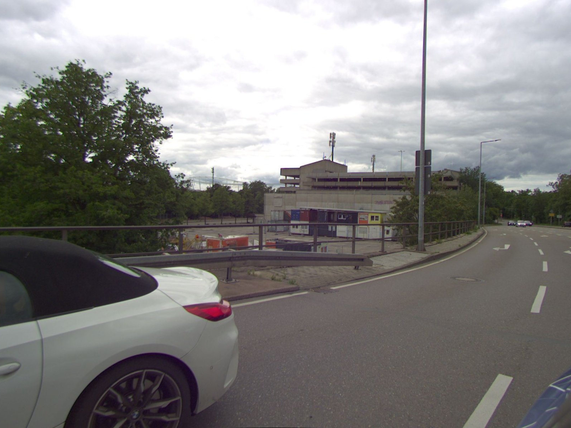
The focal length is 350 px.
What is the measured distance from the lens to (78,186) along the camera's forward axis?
45.8 feet

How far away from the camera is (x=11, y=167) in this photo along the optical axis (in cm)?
1526

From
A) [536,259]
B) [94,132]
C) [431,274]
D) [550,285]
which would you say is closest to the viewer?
[550,285]

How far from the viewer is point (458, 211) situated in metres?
33.1

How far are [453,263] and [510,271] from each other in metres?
1.82

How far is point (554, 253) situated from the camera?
15162 mm

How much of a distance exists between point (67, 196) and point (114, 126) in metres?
3.88

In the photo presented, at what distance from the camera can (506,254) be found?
14675mm

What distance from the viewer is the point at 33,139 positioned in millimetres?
14707

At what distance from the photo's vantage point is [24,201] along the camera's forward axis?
15.6 metres

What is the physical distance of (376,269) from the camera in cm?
954

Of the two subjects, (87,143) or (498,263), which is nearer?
(498,263)

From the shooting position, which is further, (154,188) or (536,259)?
(154,188)

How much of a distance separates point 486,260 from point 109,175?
15.6 metres

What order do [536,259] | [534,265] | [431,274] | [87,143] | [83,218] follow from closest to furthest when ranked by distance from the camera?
[431,274]
[534,265]
[536,259]
[83,218]
[87,143]

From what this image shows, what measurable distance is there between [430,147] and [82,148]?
15.7 m

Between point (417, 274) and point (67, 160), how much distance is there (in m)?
14.9

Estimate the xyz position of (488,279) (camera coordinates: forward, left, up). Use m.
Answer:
(8.67, -4.88, -1.52)

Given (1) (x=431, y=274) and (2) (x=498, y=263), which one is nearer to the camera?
(1) (x=431, y=274)

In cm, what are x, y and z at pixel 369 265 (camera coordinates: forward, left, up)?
(991, -232, -137)

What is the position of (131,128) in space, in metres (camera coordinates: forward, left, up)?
(18.00, 7.94, 4.23)

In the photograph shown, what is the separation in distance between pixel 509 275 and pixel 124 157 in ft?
60.5

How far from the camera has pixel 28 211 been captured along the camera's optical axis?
44.3 ft
